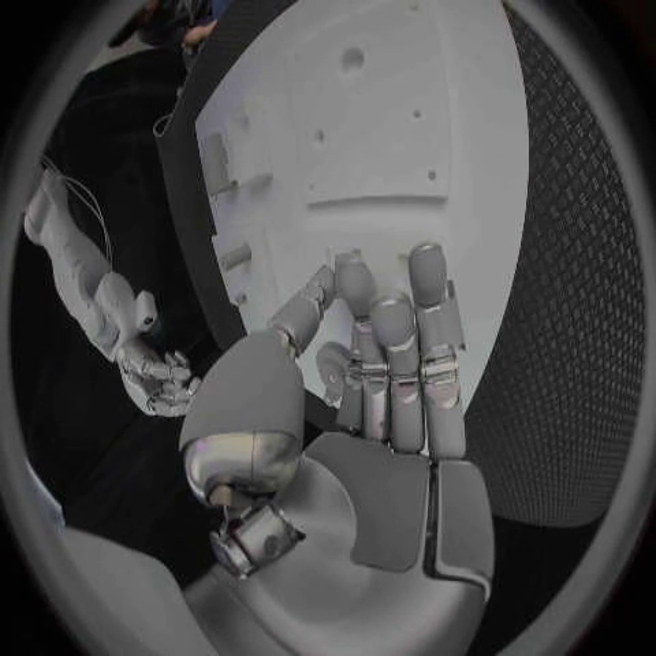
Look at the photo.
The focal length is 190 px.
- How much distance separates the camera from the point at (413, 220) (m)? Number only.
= 0.114
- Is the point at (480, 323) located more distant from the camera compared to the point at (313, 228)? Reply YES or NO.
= NO
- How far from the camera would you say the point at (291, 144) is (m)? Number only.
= 0.133
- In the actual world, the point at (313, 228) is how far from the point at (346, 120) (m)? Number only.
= 0.079
